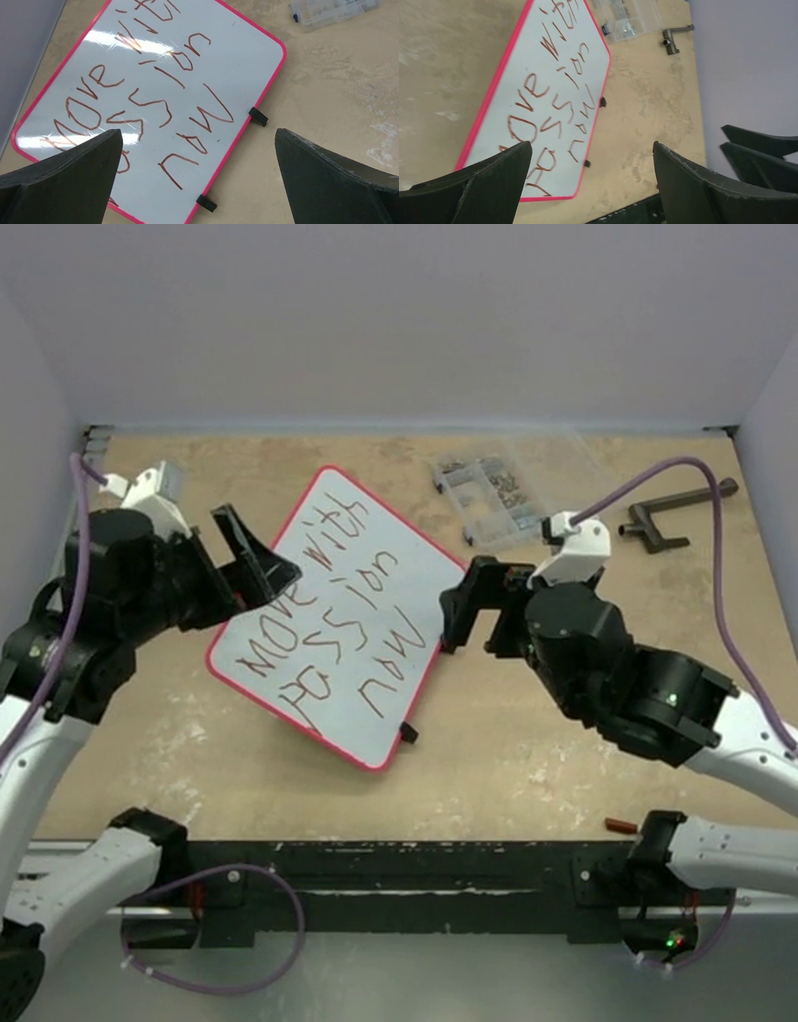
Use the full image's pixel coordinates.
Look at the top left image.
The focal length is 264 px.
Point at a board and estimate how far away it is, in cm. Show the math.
Location: (240, 63)
Opposite edges: (73, 47), (235, 144)
Size in the image = sqrt((235 - 73)^2 + (144 - 47)^2) = 189 px
Actual size ≈ 27.9 cm
Distance from the camera = focal length * actual size / size in the image = 264 * 27.9 / 189 = 39.0 cm
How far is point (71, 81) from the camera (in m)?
0.376
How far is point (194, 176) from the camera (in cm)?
38.8
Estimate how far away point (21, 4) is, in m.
0.694
